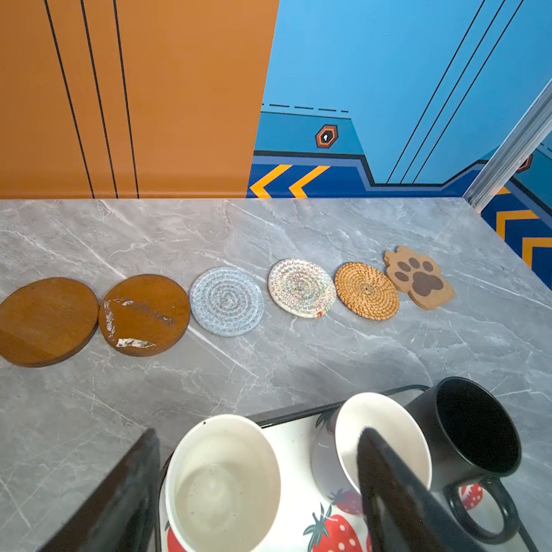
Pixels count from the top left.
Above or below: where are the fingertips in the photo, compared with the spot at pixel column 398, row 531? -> Above
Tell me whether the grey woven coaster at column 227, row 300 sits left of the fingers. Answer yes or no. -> Yes
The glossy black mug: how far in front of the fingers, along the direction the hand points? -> About 16 cm
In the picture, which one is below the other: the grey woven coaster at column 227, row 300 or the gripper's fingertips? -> The gripper's fingertips
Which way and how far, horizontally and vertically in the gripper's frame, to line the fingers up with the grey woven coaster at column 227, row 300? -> Left: 4 cm, then down: 14 cm
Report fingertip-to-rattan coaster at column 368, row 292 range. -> About 43 cm
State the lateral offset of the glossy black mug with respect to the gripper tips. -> Right: 22 cm
